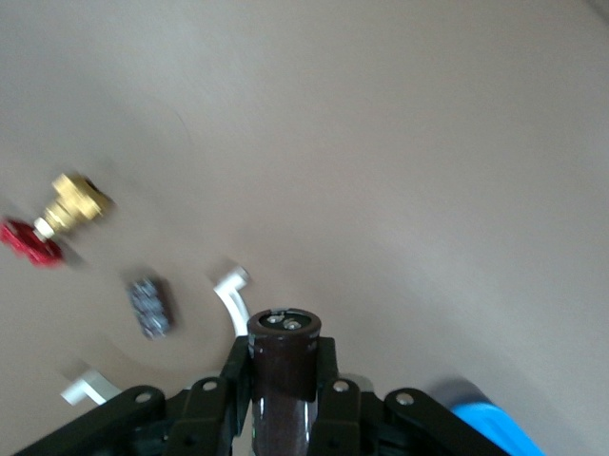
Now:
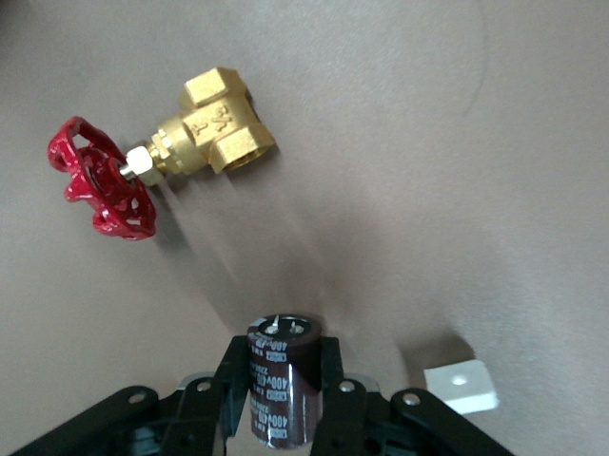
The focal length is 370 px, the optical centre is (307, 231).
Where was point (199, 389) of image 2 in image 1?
on the gripper
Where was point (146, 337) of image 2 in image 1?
[81, 319]
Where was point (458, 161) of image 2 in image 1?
[198, 183]
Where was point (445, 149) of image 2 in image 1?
[190, 180]
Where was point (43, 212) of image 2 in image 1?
out of view
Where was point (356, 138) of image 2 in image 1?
[149, 187]
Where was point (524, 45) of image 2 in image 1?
[204, 128]
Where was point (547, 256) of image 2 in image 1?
[253, 213]
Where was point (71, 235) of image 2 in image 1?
[19, 279]
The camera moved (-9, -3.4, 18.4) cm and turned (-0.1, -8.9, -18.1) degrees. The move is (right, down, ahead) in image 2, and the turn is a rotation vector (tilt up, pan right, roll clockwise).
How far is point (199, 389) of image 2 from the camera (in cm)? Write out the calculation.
Same point in image 1: it moves with the camera, so can't triangulate
Estimated depth ≈ 11.7 cm
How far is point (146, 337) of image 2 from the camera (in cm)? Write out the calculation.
Same point in image 1: (81, 319)
Lens distortion: small
Corrected for the turn = (81, 319) rotated by (0.1, 8.9, 18.1) degrees = (139, 251)
Parallax in y = 251 − 337 = -86 px
Pixels from centre = 251 − 231 = 20 px
Depth = (focal length × move down − pixels from centre × move ahead) ÷ parallax = (370 × (-3.4) − 20 × 18.4) ÷ (-86) = (-1258 − 368) ÷ (-86) = -1626 ÷ (-86) = 18.9 cm
